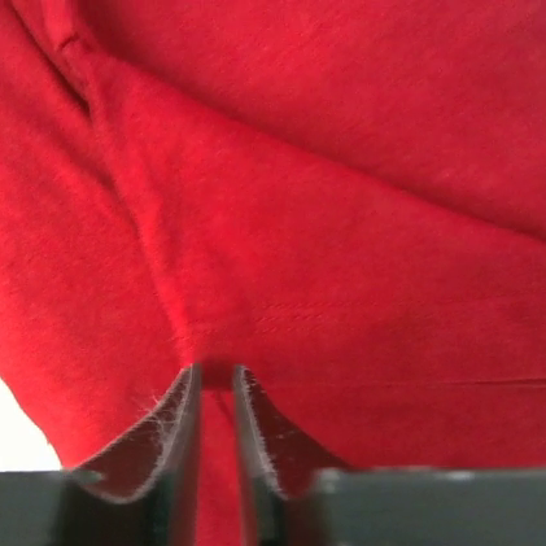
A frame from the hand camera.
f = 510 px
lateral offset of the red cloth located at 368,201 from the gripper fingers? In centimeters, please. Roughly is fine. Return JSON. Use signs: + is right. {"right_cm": 4}
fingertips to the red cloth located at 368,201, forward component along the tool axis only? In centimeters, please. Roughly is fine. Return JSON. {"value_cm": 4}
